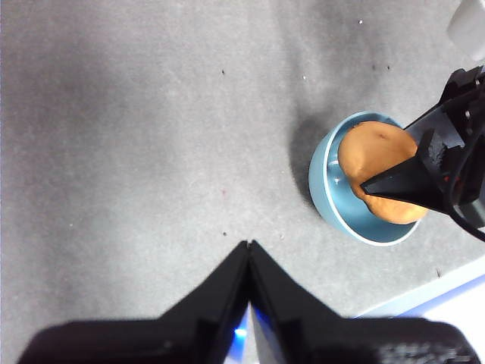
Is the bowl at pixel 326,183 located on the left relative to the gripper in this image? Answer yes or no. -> no
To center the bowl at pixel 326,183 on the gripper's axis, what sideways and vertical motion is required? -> right 2.5 in, down 1.1 in
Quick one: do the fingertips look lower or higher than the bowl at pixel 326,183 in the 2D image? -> lower
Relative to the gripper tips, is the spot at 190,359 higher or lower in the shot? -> lower
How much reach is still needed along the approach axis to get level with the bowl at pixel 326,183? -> 6.4 in
